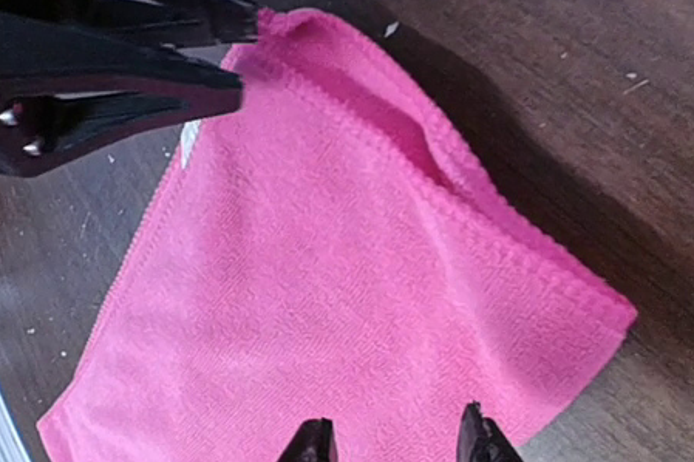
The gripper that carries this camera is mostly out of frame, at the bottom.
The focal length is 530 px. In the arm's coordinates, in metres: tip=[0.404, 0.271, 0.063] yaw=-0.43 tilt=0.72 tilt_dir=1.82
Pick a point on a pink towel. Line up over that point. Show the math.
Pink towel: pixel (336, 266)
Spot straight below the gripper: (469, 389)
Gap right in the image ≈ -0.041 m
Gap up in the image ≈ 0.033 m
Image right, in the arm's axes = (cos(yaw), sin(yaw)) = (cos(-0.43), sin(-0.43)) = (0.909, -0.417)
Image up, in the arm's axes = (-sin(yaw), cos(yaw)) = (0.417, 0.909)
Move = gap right × image right + gap up × image up = -0.041 × (0.909, -0.417) + 0.033 × (0.417, 0.909) = (-0.024, 0.047) m
Goal = tip + move = (0.404, 0.271) + (-0.024, 0.047) = (0.380, 0.318) m
Distance to move = √((-0.024)² + 0.047²) = 0.053 m
Lined up already (within 0.02 m)? 0.053 ≥ 0.02, so no
